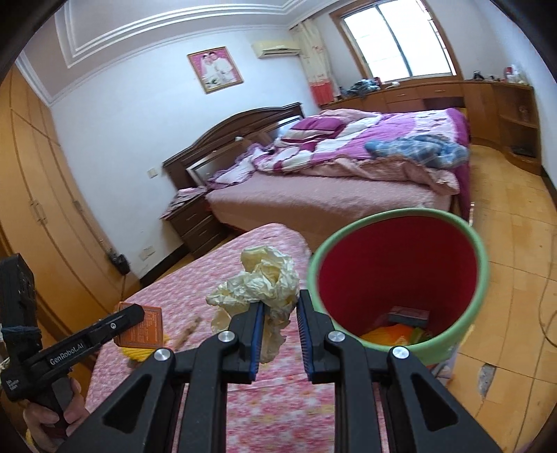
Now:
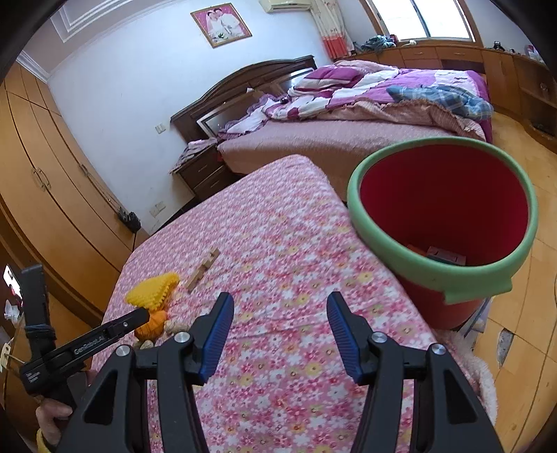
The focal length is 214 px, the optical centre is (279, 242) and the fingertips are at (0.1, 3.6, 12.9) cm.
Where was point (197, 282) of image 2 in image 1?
[183, 343]
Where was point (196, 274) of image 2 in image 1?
[182, 336]
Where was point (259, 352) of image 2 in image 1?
[230, 404]
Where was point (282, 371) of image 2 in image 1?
[246, 419]
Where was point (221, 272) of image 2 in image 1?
[203, 337]
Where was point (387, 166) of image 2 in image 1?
[353, 240]
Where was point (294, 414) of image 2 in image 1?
[254, 449]
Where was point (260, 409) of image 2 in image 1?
[231, 445]
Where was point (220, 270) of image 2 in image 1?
[202, 335]
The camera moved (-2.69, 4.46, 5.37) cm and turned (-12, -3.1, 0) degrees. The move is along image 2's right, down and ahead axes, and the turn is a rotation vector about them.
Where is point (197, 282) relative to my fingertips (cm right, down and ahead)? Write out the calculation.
Match in image 1: (183, 343)
Lens distortion: too large to triangulate
Depth ≈ 29.1 cm
Right of the camera ≈ -11.8 cm
Down from the camera ≈ 5.8 cm
Offset = (right, down, depth) − fingertips = (-11.8, 5.8, 29.1) − (0.1, 3.6, 12.9) = (-11.9, 2.2, 16.2) cm
If I closed now, would that point be between the fingertips? no
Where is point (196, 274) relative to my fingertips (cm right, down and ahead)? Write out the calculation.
Match in image 1: (182, 336)
Lens distortion: too large to triangulate
Depth ≈ 28.9 cm
Right of the camera ≈ -11.9 cm
Down from the camera ≈ 4.7 cm
Offset = (right, down, depth) − fingertips = (-11.9, 4.7, 28.9) − (0.1, 3.6, 12.9) = (-12.0, 1.1, 16.0) cm
If I closed now, would that point be between the fingertips? no
